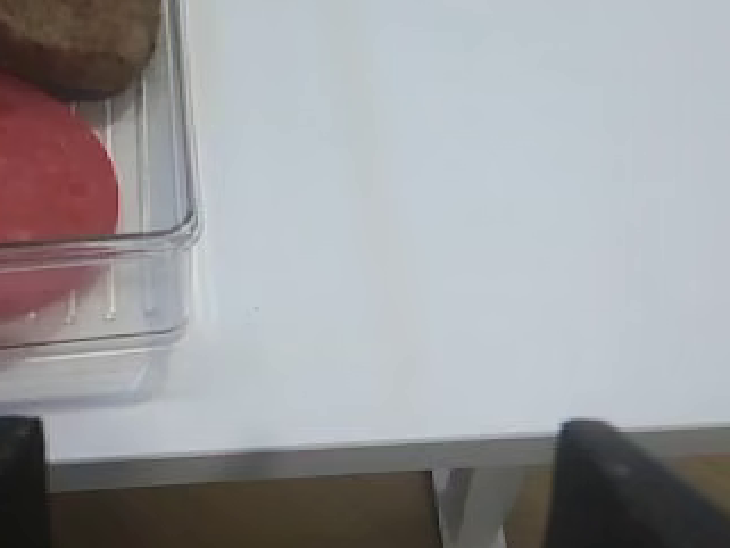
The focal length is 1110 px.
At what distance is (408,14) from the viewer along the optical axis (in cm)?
39.4

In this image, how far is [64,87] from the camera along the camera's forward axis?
33.8 centimetres

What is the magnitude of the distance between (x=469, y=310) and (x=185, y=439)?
0.09 m

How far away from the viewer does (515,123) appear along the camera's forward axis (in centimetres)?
36.5

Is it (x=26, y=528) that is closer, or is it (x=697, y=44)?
(x=26, y=528)

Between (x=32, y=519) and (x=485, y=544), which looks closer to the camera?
(x=32, y=519)

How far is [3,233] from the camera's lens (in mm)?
298

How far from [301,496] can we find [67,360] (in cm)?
87.7

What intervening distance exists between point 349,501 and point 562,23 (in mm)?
831

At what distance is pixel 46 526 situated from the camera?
11.7 cm

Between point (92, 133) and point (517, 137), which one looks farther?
point (517, 137)

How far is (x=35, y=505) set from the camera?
112mm

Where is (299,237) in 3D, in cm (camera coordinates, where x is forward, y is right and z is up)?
(33.4, -2.0, 1.1)

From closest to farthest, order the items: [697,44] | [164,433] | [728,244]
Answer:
[164,433]
[728,244]
[697,44]

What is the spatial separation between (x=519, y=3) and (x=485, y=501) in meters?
0.69

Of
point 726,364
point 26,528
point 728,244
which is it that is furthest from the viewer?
point 728,244

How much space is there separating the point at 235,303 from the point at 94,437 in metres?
0.06

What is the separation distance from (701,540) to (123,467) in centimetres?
22.2

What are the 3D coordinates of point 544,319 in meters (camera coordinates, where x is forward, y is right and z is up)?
(0.321, 0.051, -0.013)

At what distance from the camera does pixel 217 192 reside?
34.3 centimetres

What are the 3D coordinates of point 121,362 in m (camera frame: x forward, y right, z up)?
(0.305, -0.068, -0.025)

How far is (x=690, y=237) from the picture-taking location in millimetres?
341

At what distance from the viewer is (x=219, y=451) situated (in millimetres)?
291
